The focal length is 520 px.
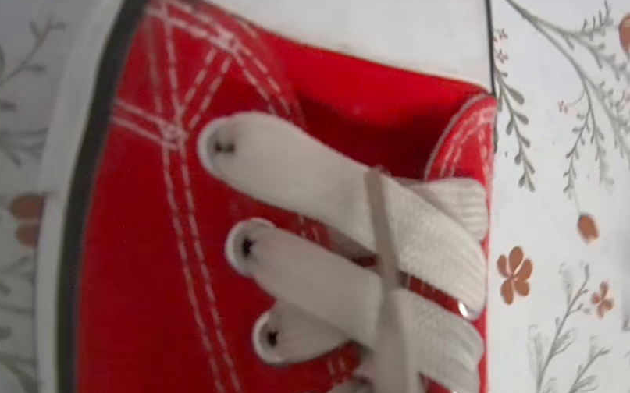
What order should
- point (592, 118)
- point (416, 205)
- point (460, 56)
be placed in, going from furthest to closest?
point (592, 118), point (460, 56), point (416, 205)

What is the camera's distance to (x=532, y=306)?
14.7 cm

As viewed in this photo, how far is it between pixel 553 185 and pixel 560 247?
0.72 inches

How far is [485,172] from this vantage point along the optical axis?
96 millimetres

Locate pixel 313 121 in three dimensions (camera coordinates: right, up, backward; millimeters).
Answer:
(0, 13, -103)

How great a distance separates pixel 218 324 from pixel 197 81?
37 mm

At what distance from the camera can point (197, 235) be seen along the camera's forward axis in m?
0.090

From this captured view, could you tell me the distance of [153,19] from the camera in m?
0.093

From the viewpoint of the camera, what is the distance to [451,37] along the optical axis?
141 mm

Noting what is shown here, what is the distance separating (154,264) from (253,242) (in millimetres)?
16

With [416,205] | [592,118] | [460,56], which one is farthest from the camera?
[592,118]

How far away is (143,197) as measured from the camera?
3.57 inches

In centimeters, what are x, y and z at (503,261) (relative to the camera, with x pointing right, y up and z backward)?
(5.4, -1.8, -14.4)

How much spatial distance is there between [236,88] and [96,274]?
0.120 feet

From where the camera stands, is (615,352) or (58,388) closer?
(58,388)

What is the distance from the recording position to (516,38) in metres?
0.152

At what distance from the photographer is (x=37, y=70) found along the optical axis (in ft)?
0.354

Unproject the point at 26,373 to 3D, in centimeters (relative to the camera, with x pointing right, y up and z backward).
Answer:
(-5.1, -3.1, -10.1)

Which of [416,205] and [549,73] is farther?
[549,73]

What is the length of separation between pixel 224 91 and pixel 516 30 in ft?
0.322

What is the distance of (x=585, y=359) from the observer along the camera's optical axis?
154mm

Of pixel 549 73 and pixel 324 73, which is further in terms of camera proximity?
pixel 549 73

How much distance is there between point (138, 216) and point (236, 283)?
0.018 metres
